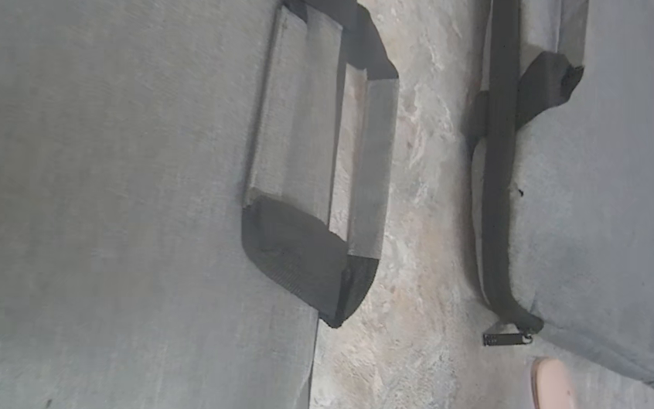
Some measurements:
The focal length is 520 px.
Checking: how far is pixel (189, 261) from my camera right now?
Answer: The depth is 8.0 inches.
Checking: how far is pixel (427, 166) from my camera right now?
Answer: The depth is 14.5 inches.
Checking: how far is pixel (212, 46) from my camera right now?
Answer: The depth is 8.6 inches.
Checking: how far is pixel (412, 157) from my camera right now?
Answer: The depth is 14.1 inches.
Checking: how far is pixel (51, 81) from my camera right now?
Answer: The depth is 6.5 inches.
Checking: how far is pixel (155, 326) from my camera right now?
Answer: The depth is 7.5 inches.
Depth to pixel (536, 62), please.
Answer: That's 15.4 inches.
